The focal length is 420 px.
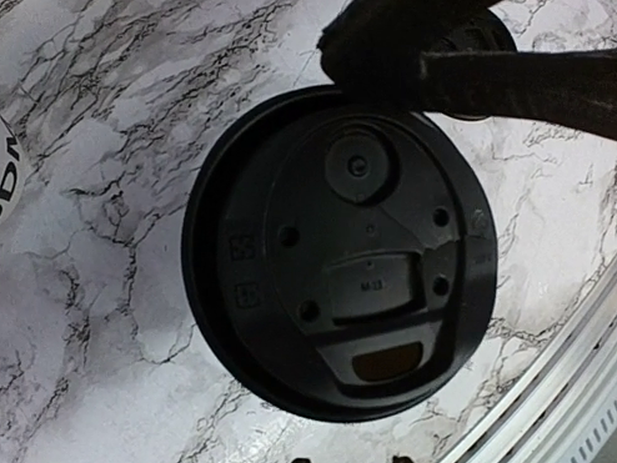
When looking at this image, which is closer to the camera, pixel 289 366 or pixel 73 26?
pixel 289 366

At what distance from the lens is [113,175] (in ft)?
0.657

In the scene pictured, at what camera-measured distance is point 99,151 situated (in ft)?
0.655

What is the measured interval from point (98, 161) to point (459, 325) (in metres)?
0.188

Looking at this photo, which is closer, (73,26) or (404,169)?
(404,169)

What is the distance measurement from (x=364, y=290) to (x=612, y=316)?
290 millimetres

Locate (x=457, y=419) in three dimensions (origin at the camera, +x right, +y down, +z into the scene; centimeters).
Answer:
(9.0, 11.5, 22.8)

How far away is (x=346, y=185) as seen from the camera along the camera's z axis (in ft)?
0.313

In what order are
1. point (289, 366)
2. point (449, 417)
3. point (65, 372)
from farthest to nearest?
point (449, 417), point (65, 372), point (289, 366)

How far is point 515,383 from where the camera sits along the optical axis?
0.240 metres

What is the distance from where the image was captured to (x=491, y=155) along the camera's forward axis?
24.9cm

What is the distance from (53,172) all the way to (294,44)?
15.0cm

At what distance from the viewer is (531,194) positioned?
254mm

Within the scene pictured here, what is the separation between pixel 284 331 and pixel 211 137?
15.0cm

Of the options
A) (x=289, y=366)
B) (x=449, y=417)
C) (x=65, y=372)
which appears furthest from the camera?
(x=449, y=417)

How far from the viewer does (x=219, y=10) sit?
220 millimetres

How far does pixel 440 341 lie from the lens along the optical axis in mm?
95

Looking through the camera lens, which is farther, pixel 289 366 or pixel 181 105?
pixel 181 105

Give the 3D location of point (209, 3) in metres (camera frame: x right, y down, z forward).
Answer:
(-0.060, -0.133, 0.219)

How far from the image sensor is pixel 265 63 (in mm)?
223

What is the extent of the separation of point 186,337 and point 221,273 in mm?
129

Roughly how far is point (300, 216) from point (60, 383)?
17.6cm

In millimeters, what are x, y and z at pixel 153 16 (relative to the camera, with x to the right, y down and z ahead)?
(-91, -123, 211)
